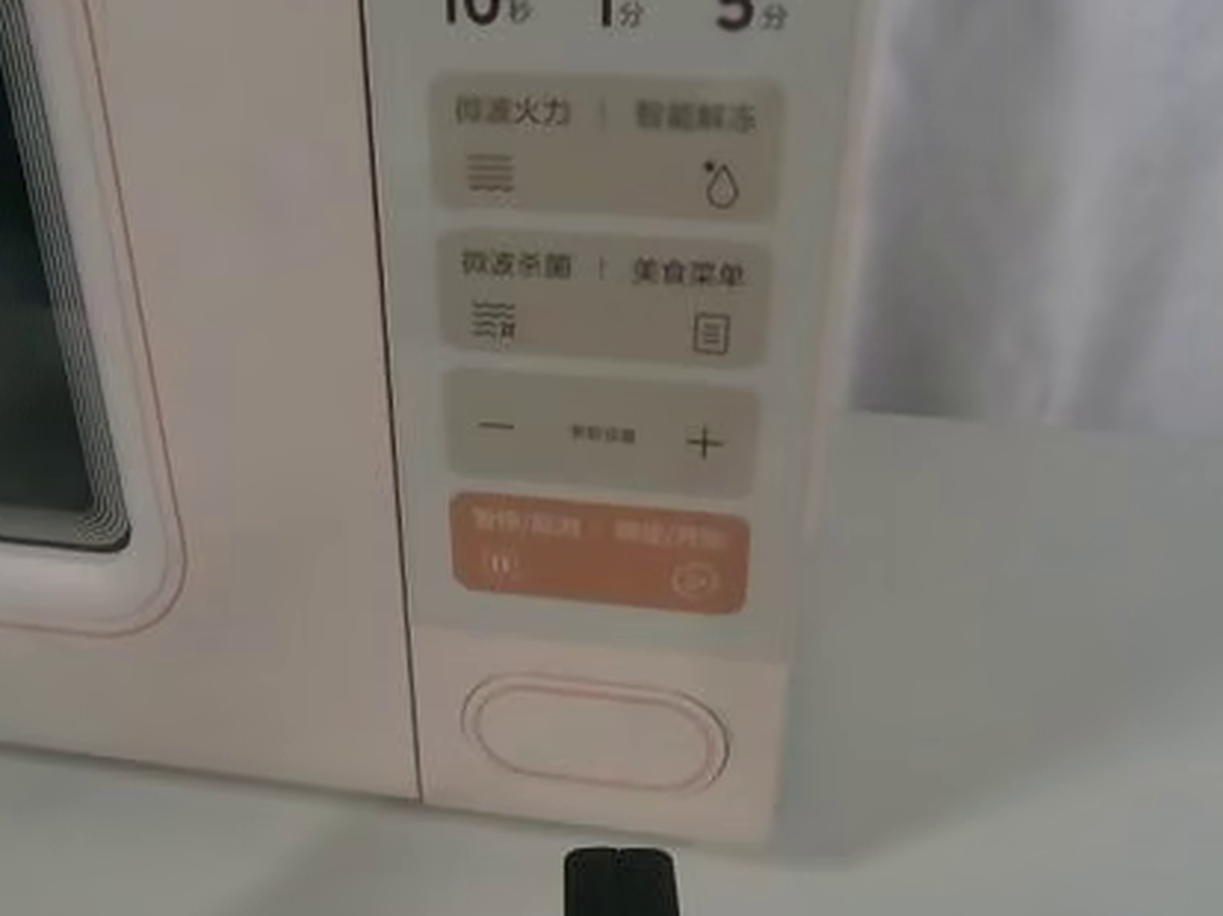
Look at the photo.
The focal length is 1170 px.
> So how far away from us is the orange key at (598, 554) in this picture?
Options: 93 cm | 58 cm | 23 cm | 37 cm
23 cm
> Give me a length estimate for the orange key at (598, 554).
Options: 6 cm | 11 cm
6 cm
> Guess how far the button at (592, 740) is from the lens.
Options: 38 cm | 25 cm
25 cm
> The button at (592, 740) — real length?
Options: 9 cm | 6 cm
6 cm
